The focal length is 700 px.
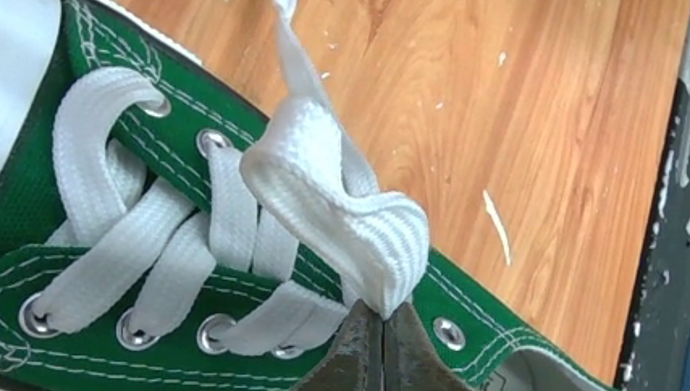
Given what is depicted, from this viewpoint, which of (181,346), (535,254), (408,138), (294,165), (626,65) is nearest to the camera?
(294,165)

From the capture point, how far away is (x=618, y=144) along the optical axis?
1.152 ft

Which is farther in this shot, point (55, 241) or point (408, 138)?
point (408, 138)

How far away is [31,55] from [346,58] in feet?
0.398

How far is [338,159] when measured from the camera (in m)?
0.126

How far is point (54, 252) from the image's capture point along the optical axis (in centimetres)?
12.7

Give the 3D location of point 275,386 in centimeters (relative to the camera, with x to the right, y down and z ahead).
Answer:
(-1.6, 4.3, 15.8)

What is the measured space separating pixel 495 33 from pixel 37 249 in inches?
8.60

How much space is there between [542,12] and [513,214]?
97 mm

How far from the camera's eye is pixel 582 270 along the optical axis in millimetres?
320

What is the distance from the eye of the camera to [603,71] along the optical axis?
347mm

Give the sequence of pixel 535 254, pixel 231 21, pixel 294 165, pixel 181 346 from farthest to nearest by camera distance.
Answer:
pixel 535 254 > pixel 231 21 > pixel 181 346 > pixel 294 165

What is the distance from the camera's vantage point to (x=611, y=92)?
350mm

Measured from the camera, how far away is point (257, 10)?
0.219 m

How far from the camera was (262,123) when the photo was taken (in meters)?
0.176

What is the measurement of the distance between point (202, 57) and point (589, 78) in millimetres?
208

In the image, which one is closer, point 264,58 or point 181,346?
point 181,346

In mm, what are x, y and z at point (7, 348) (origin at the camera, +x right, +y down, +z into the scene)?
(-61, 28, 129)

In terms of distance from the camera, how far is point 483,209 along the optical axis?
27.9 centimetres

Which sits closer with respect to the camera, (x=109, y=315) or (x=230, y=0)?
(x=109, y=315)

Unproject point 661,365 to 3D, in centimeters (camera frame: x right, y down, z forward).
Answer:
(17.1, 9.2, 36.1)

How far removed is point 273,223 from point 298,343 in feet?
0.088

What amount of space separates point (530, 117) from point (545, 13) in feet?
0.170
